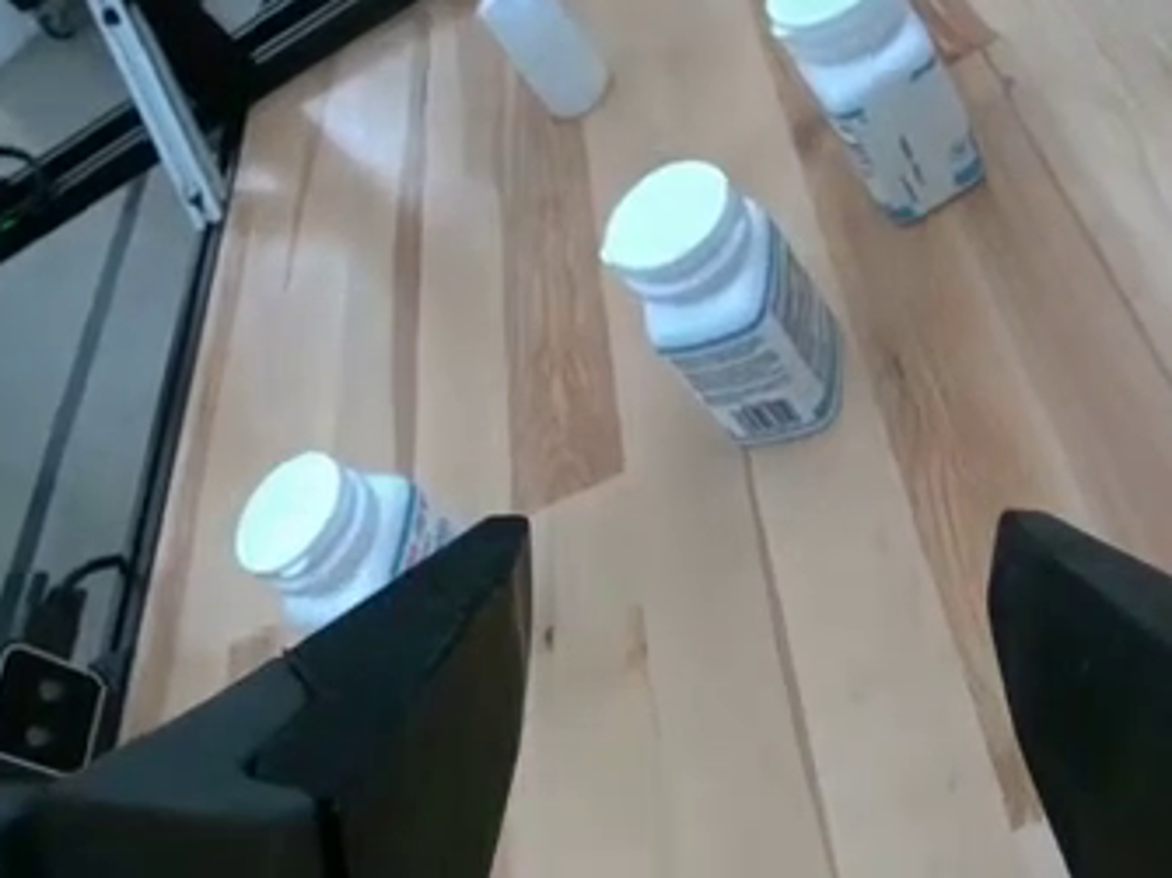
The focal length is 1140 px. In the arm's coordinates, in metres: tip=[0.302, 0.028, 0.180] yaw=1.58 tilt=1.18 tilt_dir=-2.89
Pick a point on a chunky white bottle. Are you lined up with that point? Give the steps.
Chunky white bottle: at (837, 8)
Where the gripper would land if lowered vertically: below the picture
Offset right in the picture ~ -0.001 m
Offset up in the picture ~ 0.245 m
Picture right, in the arm's axes = (cos(yaw), sin(yaw)) = (cos(1.58), sin(1.58)) = (-0.009, 1.000)
Picture up, in the arm's axes = (-sin(yaw), cos(yaw)) = (-1.000, -0.009)
Move = offset right * picture right + offset up * picture up = -0.001 * (-0.009, 1.000) + 0.245 * (-1.000, -0.009) = (-0.245, -0.003) m
Goal = tip + move = (0.302, 0.028) + (-0.245, -0.003) = (0.057, 0.025) m
Distance to move = sqrt((-0.245)**2 + (-0.003)**2) = 0.245 m
Lined up (within 0.02 m)? 0.245 >= 0.02, so no
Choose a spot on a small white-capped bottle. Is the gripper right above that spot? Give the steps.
Small white-capped bottle: at (341, 526)
Where the gripper would land if lowered vertically: below the picture
Offset right in the picture ~ -0.175 m
Offset up in the picture ~ 0.131 m
Picture right, in the arm's axes = (cos(yaw), sin(yaw)) = (cos(1.58), sin(1.58)) = (-0.009, 1.000)
Picture up, in the arm's axes = (-sin(yaw), cos(yaw)) = (-1.000, -0.009)
Move = offset right * picture right + offset up * picture up = -0.175 * (-0.009, 1.000) + 0.131 * (-1.000, -0.009) = (-0.129, -0.176) m
Goal = tip + move = (0.302, 0.028) + (-0.129, -0.176) = (0.173, -0.148) m
Distance to move = sqrt((-0.129)**2 + (-0.176)**2) = 0.218 m
Lined up (within 0.02 m)? 0.218 >= 0.02, so no
